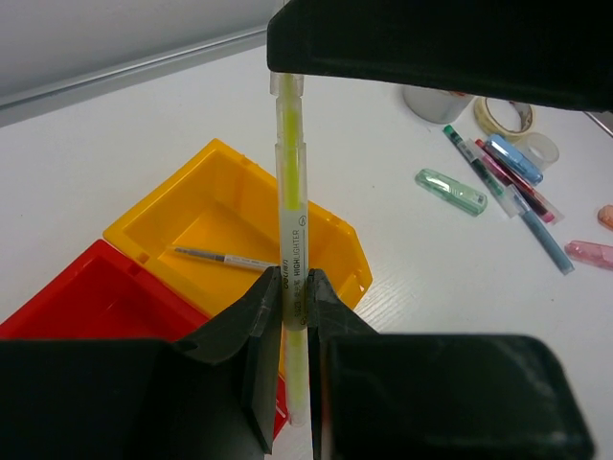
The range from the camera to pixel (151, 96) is 16in.
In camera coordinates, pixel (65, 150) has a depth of 14in.
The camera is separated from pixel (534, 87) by 3in.
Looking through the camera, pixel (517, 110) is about 21in away.
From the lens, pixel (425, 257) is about 15in away.
